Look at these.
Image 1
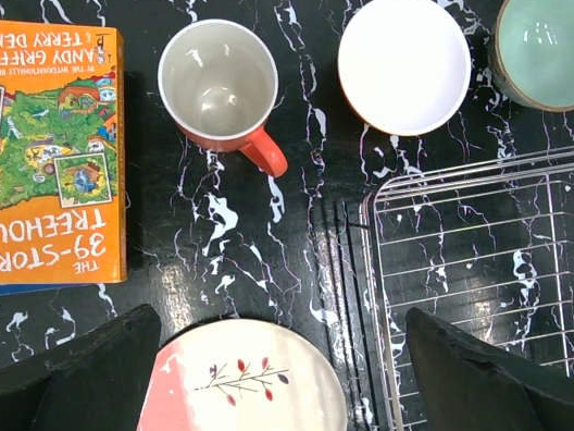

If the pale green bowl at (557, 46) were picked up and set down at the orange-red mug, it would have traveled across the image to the left.
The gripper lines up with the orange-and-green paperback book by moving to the left.
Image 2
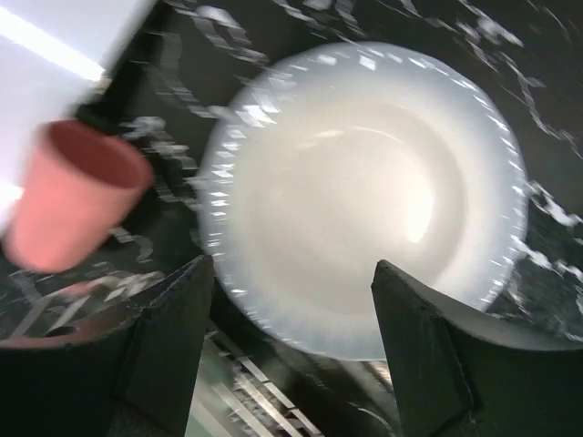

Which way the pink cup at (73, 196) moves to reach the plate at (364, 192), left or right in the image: right.
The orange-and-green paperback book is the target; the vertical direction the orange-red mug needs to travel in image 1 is down.
